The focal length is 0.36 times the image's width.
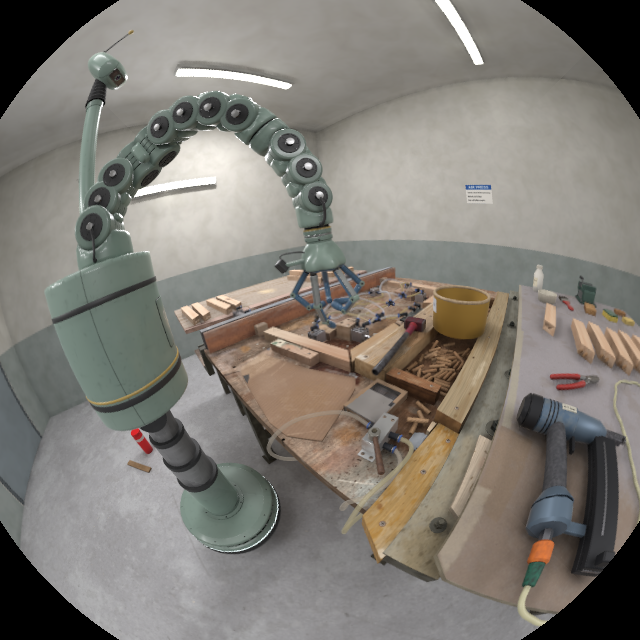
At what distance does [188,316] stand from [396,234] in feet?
8.520

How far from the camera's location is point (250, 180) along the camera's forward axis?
2.527 metres

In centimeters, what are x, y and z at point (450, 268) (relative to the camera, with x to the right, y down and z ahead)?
(153.2, -60.5, 232.7)

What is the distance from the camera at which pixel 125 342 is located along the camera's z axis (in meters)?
0.317

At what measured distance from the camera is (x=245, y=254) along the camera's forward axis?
276.2 cm

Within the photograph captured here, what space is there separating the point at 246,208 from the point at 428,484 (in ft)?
10.195

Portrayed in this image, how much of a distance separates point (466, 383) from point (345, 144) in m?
3.554

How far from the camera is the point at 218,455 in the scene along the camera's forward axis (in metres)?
1.169

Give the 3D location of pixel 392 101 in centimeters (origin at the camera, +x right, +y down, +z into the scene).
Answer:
(93.5, -281.7, 186.0)

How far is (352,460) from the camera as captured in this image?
1.151 feet

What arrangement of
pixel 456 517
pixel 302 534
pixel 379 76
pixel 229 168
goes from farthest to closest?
pixel 229 168 > pixel 379 76 > pixel 302 534 > pixel 456 517

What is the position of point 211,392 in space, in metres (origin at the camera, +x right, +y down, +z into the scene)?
(-0.971, 0.649, 1.810)

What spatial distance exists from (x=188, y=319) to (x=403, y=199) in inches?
105.33

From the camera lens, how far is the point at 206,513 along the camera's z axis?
1.931ft

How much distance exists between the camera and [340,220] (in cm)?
332.3

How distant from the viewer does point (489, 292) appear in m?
1.100

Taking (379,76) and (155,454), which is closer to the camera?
(155,454)

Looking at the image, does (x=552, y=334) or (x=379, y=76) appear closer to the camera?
(x=552, y=334)

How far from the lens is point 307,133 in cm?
285.0

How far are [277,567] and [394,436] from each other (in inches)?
36.08

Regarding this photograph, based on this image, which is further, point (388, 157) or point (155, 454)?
point (388, 157)

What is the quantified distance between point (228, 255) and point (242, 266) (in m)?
0.242

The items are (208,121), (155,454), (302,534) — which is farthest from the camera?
(155,454)
